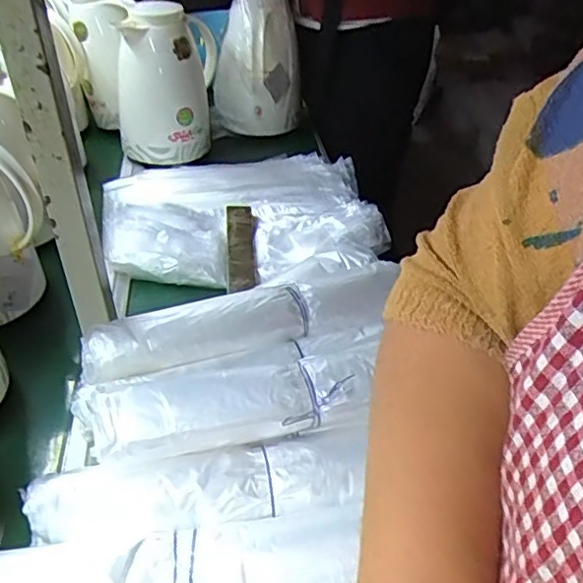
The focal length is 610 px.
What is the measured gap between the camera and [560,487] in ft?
0.701

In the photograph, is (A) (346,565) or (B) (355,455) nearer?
(A) (346,565)

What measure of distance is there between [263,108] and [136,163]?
0.269 meters

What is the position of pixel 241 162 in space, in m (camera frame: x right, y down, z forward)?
(-0.091, -0.236, 1.130)

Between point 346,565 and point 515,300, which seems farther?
point 346,565

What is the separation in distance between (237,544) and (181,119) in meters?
0.799

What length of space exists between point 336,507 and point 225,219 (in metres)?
0.538

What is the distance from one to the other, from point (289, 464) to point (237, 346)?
0.139 meters

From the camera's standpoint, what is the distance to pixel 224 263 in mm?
858

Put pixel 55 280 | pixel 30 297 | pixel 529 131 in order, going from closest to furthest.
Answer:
pixel 529 131, pixel 30 297, pixel 55 280

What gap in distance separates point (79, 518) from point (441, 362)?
1.116 ft

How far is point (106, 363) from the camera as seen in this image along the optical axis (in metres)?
0.570

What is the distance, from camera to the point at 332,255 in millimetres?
809

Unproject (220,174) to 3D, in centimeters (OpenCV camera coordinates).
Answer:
(-12.7, -20.7, 109.2)

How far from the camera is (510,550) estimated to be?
0.816 ft

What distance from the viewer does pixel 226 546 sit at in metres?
0.487

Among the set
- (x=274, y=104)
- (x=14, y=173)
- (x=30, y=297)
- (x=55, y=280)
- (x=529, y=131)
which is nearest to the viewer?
(x=529, y=131)

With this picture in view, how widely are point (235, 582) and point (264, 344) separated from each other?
0.242 metres

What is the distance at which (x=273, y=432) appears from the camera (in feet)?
1.806

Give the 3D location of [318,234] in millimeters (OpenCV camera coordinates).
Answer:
(38, -79, 860)

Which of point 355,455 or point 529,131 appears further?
point 355,455

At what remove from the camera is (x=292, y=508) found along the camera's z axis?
1.719ft

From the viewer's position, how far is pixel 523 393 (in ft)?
0.799
